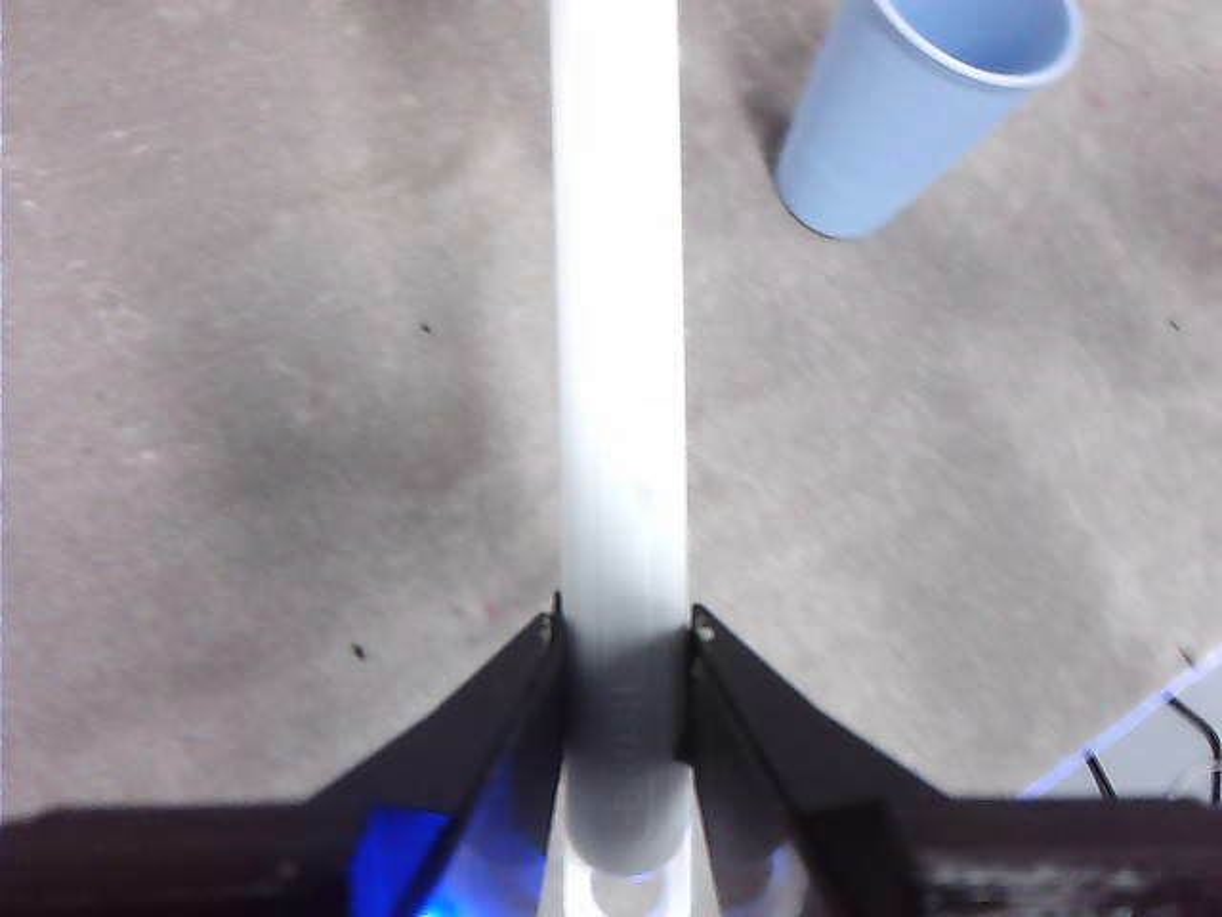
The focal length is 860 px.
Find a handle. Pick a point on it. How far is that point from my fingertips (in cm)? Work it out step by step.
Where the fingertips would meet: pixel (624, 634), depth ≈ 13.3 cm
Handle: pixel (617, 381), depth ≈ 11.5 cm
Forward = object depth - fingertip depth = 11.5 - 13.3 = -1.8 cm
Right of the fingertips ≈ -0.1 cm
Down from the fingertips ≈ -3.7 cm
Total distance = √(forward² + right² + down²) = √((-1.8)² + (-0.1)² + (-3.7)²) = 4.1 cm
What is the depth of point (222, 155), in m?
0.33
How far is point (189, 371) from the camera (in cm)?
30.1
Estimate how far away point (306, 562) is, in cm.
28.5
